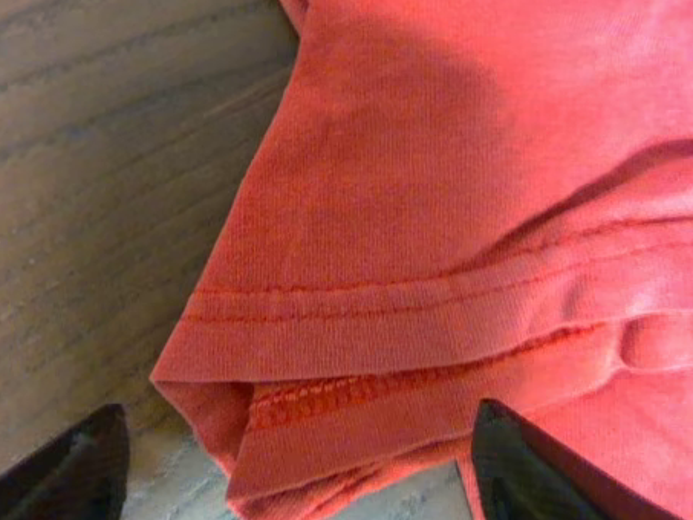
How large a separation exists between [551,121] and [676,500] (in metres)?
0.09

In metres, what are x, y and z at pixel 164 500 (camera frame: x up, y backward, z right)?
(-0.052, -0.104, -0.039)

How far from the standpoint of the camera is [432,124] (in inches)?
4.24

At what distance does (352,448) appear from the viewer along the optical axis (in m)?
0.10

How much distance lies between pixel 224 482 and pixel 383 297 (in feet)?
0.17

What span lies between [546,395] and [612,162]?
51 millimetres

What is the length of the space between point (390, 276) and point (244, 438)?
1.78 inches

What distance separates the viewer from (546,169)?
10.9 cm

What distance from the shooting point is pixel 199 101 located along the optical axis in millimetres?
106

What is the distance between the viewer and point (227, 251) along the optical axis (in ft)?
0.34

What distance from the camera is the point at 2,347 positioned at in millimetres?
100

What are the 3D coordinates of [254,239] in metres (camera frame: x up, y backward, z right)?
(0.004, -0.104, -0.020)

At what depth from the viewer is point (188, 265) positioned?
105 millimetres

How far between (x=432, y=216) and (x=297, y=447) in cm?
5.5

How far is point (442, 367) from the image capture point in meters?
0.11

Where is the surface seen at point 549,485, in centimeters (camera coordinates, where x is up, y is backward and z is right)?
(-3.0, -6.8, 2.7)

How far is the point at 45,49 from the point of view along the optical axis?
10.2 cm
